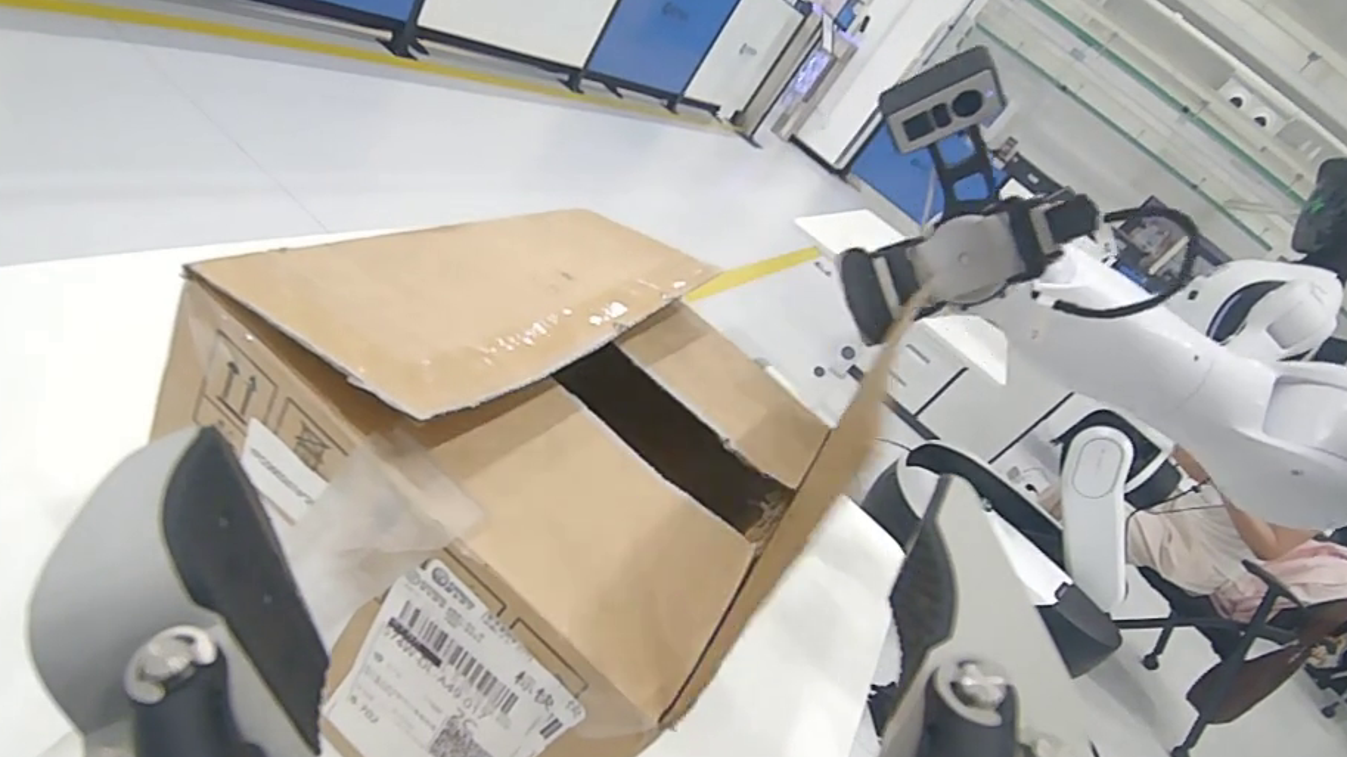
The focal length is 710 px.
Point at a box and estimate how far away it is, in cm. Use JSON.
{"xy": [636, 478], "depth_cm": 29.3}
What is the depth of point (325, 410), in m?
0.244
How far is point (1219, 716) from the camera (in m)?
2.144
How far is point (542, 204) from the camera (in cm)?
272.6
